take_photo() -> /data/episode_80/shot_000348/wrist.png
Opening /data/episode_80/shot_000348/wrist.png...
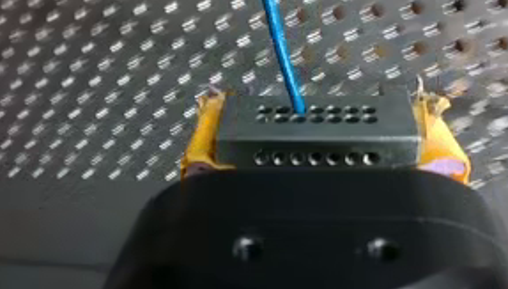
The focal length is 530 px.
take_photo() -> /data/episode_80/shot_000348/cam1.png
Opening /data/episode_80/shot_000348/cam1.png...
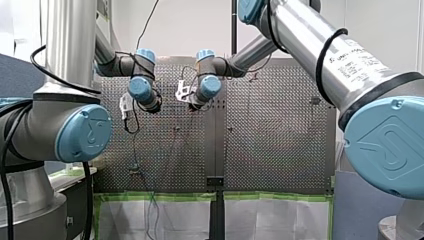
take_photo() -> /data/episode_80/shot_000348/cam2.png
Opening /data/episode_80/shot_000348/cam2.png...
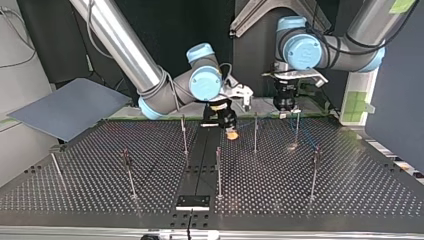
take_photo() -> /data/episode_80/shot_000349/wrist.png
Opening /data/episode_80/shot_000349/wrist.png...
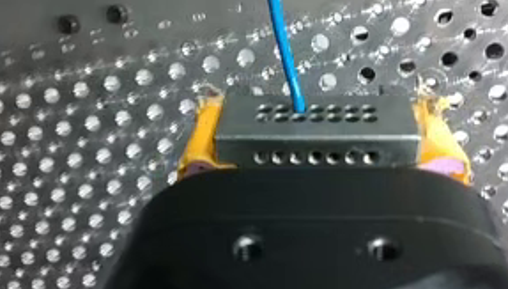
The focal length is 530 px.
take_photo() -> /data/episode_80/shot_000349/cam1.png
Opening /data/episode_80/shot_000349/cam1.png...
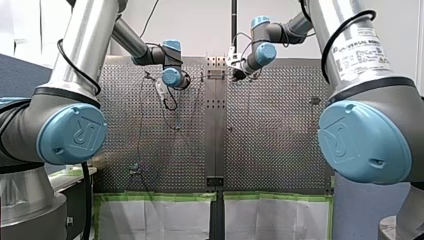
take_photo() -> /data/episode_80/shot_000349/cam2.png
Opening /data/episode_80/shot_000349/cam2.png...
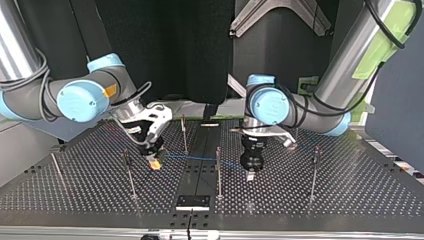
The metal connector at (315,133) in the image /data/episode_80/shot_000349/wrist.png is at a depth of 4.7 inches.
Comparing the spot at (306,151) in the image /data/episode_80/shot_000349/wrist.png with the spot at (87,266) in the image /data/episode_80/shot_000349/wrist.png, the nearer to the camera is the spot at (306,151) in the image /data/episode_80/shot_000349/wrist.png.
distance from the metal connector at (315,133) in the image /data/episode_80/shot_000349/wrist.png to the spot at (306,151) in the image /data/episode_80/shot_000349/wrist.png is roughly 0.2 inches
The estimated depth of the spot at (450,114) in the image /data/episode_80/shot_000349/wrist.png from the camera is 10.1 inches.
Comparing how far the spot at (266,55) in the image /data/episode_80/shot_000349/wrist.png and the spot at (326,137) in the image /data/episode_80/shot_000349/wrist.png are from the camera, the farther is the spot at (266,55) in the image /data/episode_80/shot_000349/wrist.png.
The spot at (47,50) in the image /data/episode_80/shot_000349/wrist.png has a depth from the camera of 12.2 inches.
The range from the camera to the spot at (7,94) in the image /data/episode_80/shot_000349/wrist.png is 12.9 inches.
